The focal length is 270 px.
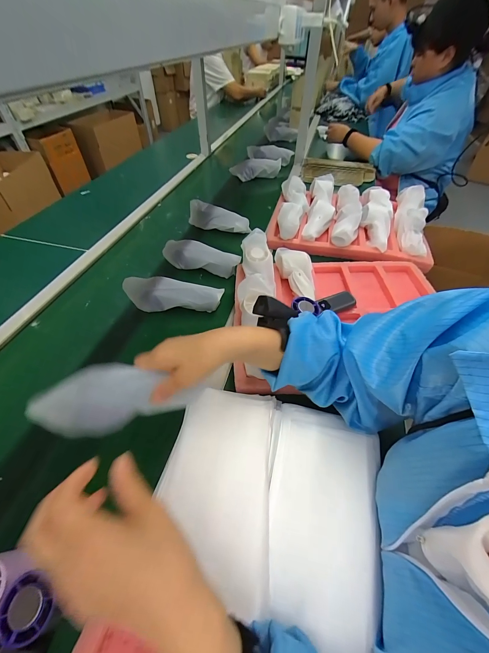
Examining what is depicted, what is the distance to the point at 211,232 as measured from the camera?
2.585ft

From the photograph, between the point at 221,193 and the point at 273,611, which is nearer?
the point at 273,611

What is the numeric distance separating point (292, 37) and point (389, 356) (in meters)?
0.664

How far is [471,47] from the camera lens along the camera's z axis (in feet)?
2.951

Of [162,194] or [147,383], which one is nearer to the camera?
[147,383]

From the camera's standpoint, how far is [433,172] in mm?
1112

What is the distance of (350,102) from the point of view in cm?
153.8

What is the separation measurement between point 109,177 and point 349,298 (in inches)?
38.01

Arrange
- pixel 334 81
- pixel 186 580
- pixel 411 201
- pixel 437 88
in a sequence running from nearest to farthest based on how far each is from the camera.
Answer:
pixel 186 580 → pixel 411 201 → pixel 437 88 → pixel 334 81

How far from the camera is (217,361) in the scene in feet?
1.044

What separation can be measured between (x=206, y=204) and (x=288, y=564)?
781mm

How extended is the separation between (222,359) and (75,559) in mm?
201

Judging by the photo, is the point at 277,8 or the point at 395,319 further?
the point at 277,8

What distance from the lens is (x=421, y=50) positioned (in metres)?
0.933

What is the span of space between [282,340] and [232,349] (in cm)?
6.8

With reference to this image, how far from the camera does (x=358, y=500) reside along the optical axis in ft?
1.074

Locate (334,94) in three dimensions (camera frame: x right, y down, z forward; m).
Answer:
(0.520, -1.333, 1.542)

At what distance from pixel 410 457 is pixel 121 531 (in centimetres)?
25.8

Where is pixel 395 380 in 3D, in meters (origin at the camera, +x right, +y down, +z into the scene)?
(0.152, 0.054, 0.270)

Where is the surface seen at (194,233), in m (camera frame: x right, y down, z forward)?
(-0.150, -0.277, 0.799)

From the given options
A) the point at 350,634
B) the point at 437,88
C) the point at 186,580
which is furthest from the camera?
the point at 437,88

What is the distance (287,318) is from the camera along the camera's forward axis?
375 millimetres

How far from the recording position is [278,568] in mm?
277
